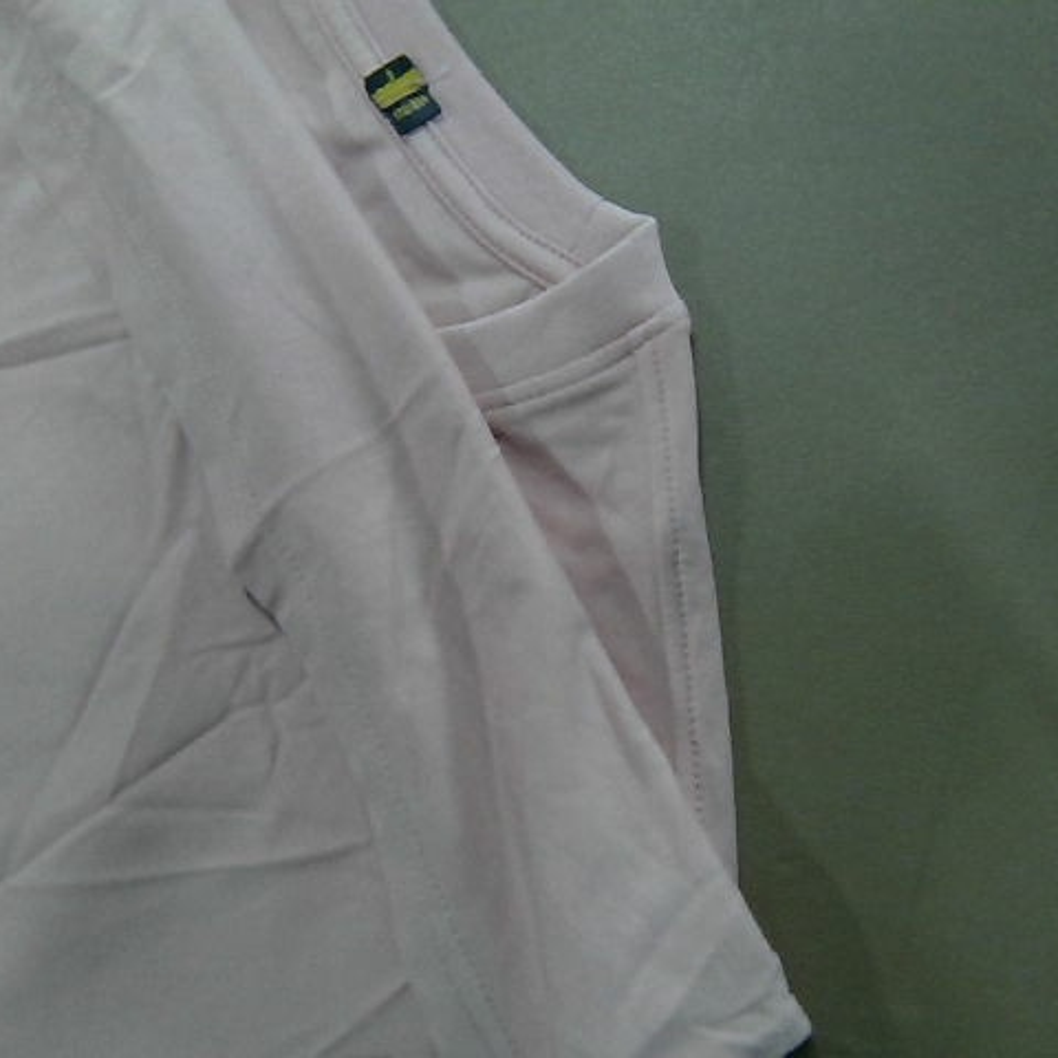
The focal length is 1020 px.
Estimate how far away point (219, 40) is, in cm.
23.2
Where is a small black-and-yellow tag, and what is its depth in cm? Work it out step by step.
Pixel: (400, 89)
Opposite edges: (384, 67), (420, 125)
Span in the image = √((420 - 384)² + (125 - 67)²) = 68 px
Actual span ≈ 1.6 cm
Depth = focal length · actual span / span in the image = 1020 · 1.6 / 68 = 24.0 cm
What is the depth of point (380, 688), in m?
0.205
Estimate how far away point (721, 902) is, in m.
0.191
